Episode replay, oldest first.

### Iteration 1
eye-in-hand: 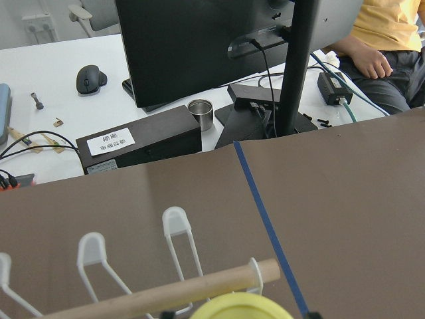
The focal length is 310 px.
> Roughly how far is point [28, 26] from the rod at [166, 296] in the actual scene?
2370 millimeters
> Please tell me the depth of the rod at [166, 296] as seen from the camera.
189 millimeters
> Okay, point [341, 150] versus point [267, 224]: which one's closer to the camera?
point [267, 224]
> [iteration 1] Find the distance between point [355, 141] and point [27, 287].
521 millimeters

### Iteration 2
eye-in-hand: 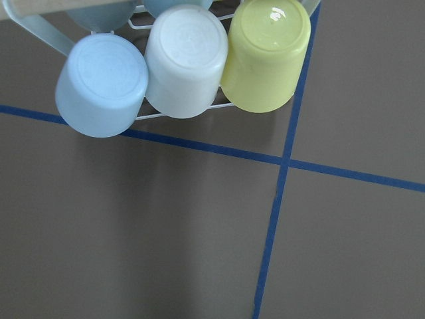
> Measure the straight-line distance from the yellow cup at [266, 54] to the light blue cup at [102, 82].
118 millimeters
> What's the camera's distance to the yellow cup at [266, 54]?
219 millimeters
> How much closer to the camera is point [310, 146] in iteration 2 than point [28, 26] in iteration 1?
1627 millimeters
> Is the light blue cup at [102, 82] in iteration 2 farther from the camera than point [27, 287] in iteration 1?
no
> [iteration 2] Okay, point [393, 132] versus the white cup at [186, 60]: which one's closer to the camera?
the white cup at [186, 60]
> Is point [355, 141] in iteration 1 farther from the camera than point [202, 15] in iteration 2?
yes
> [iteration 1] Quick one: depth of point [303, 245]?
396 millimeters
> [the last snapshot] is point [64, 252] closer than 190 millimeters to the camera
no
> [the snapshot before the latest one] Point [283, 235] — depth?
406 millimeters
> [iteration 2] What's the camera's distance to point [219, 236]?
385 millimeters
